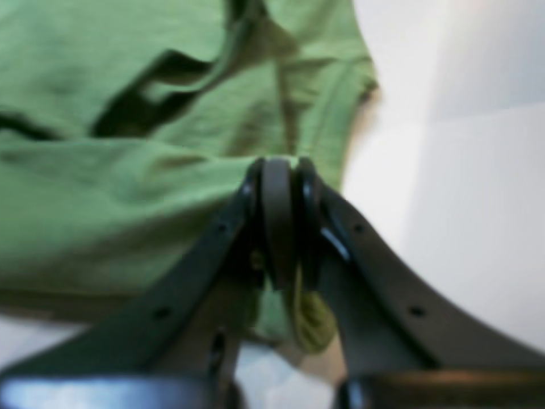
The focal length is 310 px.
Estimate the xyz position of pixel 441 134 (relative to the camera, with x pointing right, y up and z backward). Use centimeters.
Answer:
(10.3, 4.3, -18.2)

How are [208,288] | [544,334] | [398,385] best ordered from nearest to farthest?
[398,385] < [208,288] < [544,334]

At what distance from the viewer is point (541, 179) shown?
16.7 cm

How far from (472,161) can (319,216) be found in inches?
5.38

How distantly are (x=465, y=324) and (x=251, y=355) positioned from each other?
118 millimetres

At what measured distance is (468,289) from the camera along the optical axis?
0.151 meters

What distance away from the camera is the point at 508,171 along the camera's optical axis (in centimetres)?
17.0

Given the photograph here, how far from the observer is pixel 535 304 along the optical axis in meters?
0.145

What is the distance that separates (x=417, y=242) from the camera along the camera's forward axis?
161mm

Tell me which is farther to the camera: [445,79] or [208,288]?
[445,79]

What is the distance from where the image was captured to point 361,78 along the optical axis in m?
0.185

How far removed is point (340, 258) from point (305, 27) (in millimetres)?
173

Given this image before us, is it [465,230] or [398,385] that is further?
[465,230]

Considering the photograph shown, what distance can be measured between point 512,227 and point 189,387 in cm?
18.5

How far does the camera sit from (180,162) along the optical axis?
0.148 metres

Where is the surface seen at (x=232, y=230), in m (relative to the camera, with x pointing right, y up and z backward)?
(-0.010, -0.007, -0.083)

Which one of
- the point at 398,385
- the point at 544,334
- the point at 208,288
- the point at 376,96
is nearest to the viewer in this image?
the point at 398,385

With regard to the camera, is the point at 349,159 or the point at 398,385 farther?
the point at 349,159

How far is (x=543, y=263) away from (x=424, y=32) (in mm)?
167

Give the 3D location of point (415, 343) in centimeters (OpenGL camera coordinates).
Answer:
(2.3, -2.2, -4.8)

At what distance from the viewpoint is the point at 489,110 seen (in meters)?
0.185

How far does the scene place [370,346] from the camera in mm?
65
